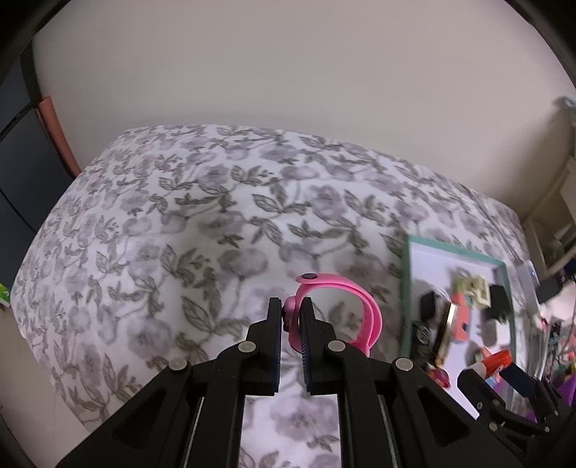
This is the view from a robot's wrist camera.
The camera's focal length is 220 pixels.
Tell me the distance from the camera to pixel <326, 119>. Round it.
43 centimetres

Compute the depth of pixel <440, 345> in camera coordinates. Round it.
19 centimetres

Find the distance between pixel <383, 310> and the camera. Round it.
25 centimetres

Need depth of pixel <319, 252> from the camera. Round it.
30 centimetres

So how far away from us is pixel <168, 261> in this picture? Round it.
29 centimetres

Give me the range from the camera to pixel <401, 233>. Round it.
32 centimetres

